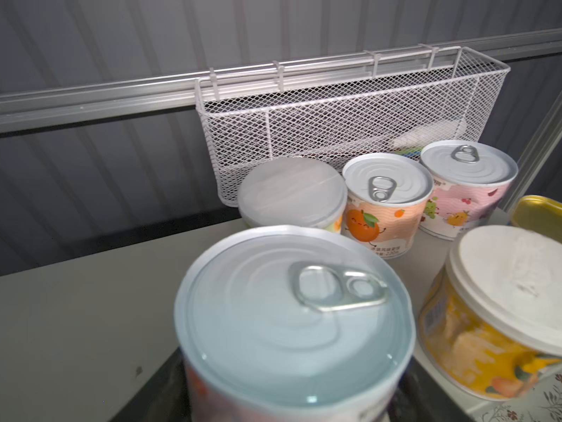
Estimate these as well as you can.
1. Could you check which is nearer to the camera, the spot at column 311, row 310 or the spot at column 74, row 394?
the spot at column 311, row 310
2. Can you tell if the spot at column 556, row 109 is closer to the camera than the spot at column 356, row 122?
no
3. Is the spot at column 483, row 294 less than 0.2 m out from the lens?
yes
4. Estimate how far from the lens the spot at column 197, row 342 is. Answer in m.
around 0.062 m
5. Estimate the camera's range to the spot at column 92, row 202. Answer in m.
around 0.374 m
